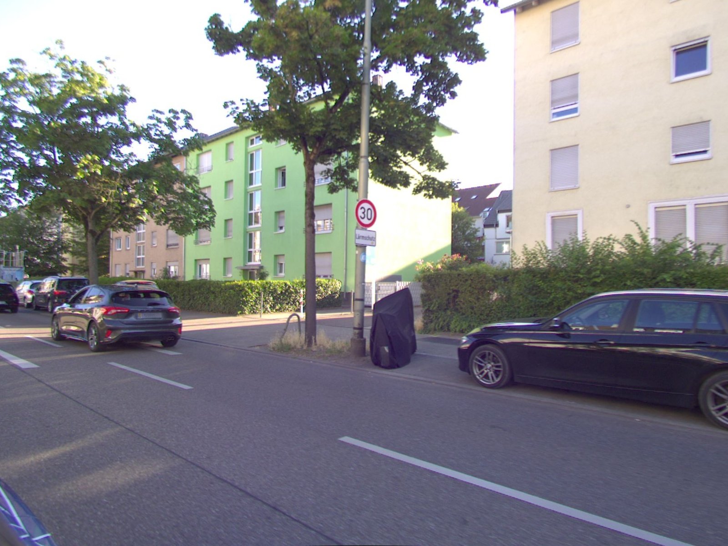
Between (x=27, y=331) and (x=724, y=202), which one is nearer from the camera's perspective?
(x=27, y=331)

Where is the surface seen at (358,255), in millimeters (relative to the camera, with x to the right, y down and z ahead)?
(-290, -934, 24333)

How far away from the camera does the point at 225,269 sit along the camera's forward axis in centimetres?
3317

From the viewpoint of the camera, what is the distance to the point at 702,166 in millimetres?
14541

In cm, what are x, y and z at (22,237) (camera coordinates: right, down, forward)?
(-3770, -378, 5015)

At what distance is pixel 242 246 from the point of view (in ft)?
103

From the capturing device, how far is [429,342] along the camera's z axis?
10626mm

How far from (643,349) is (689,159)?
41.9ft

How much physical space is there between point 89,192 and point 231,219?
43.7 ft

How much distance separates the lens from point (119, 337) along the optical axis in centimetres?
895

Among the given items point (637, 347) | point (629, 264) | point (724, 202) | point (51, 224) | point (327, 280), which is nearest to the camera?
point (637, 347)

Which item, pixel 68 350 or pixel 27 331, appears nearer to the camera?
pixel 68 350

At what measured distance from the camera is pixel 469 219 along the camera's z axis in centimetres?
5103

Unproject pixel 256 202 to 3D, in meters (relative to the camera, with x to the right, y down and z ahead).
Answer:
(-7.64, -4.86, 32.31)

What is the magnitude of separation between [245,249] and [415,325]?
2449cm

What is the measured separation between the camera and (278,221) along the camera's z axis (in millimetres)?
29233

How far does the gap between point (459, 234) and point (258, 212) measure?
25.3 m

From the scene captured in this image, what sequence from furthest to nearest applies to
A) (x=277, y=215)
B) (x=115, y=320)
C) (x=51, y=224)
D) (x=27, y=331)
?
(x=51, y=224)
(x=277, y=215)
(x=27, y=331)
(x=115, y=320)

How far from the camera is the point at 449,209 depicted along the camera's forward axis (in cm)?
3137

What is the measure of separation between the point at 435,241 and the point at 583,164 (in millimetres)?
13640

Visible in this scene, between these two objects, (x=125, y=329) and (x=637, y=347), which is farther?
(x=125, y=329)

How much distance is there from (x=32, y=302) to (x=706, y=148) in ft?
99.5

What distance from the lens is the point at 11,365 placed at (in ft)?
24.4
